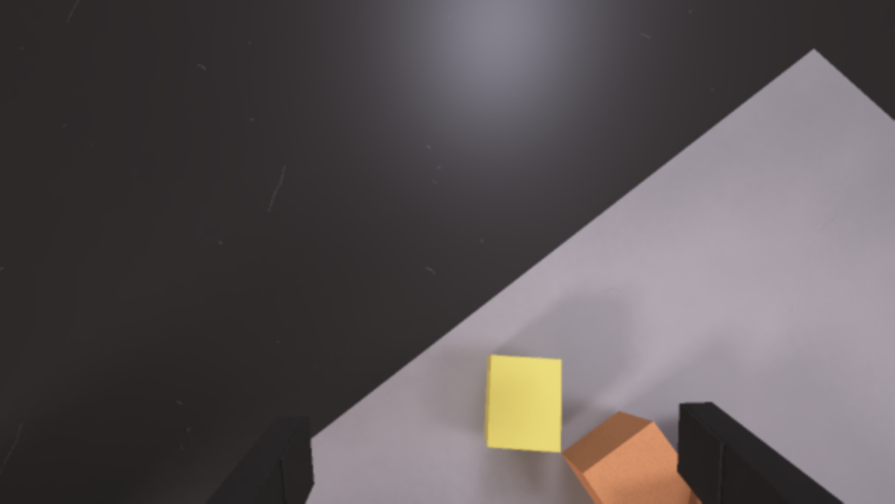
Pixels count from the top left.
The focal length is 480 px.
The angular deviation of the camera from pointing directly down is 13 deg.
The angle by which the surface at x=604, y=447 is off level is 89 deg.
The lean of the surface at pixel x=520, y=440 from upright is 90 deg.
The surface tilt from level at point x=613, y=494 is 0 deg.
